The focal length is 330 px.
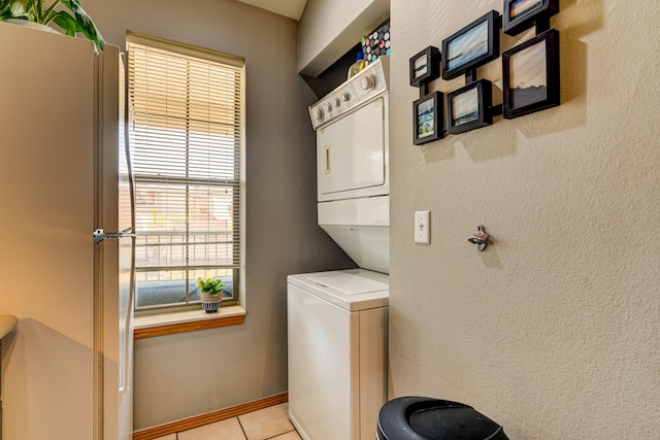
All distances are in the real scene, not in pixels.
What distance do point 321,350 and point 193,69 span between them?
185cm

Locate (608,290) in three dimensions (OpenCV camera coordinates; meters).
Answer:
(0.63, 0.16, 0.76)

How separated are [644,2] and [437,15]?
618 mm

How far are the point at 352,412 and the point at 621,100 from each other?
1.36 metres

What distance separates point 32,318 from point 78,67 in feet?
2.51

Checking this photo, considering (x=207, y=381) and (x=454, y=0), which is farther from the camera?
(x=207, y=381)

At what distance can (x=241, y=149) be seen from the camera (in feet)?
7.37

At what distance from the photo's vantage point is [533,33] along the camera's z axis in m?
0.89

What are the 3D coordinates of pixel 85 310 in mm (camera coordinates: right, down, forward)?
(-755, 280, 1028)

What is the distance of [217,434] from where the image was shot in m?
1.95

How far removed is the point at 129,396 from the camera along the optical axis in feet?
5.30

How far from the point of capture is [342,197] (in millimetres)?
1919

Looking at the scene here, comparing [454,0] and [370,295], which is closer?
[454,0]

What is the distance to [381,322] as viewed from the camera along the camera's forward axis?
1.46 m

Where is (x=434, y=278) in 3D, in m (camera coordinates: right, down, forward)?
(0.38, 0.21, 1.22)

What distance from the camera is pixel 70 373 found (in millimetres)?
1018

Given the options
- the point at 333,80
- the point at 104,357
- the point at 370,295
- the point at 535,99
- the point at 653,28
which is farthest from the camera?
the point at 333,80

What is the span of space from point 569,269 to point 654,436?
361 millimetres

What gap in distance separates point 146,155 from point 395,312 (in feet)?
5.56

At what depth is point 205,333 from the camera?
6.79ft

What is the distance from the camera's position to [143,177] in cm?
199

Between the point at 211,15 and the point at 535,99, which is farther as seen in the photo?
the point at 211,15

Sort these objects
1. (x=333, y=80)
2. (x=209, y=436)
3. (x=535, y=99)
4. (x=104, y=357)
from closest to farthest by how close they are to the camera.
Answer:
(x=535, y=99) < (x=104, y=357) < (x=209, y=436) < (x=333, y=80)
